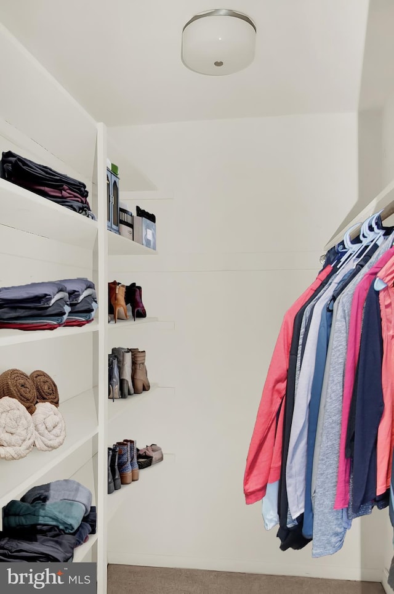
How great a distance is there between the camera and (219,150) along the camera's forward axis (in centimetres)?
279

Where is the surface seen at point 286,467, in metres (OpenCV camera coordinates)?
(0.26, 0.50, 1.46)

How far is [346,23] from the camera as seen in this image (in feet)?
5.90

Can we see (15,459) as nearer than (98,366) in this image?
Yes

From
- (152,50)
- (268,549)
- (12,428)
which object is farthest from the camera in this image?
(268,549)

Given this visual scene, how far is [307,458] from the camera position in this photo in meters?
1.45

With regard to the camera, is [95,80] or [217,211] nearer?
[95,80]

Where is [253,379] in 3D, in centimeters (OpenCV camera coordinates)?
(31, 45, 274)

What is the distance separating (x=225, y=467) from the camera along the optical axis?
2730 mm

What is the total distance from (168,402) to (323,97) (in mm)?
1791

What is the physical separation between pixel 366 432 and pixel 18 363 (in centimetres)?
122

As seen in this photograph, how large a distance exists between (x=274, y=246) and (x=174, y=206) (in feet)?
1.99

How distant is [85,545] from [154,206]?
5.95 feet

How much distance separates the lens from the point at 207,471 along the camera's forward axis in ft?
8.99

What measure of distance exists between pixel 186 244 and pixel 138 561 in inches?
69.5

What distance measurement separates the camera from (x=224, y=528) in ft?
8.88

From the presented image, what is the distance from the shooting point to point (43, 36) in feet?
6.25

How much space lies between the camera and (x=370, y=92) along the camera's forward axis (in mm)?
2416

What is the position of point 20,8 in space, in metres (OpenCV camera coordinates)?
(-0.60, -0.99, 1.71)

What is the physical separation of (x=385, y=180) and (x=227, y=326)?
111cm

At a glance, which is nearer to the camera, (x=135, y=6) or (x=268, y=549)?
(x=135, y=6)

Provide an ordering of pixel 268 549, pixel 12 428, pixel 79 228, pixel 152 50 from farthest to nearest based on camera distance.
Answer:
pixel 268 549
pixel 152 50
pixel 79 228
pixel 12 428

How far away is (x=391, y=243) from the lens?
135cm
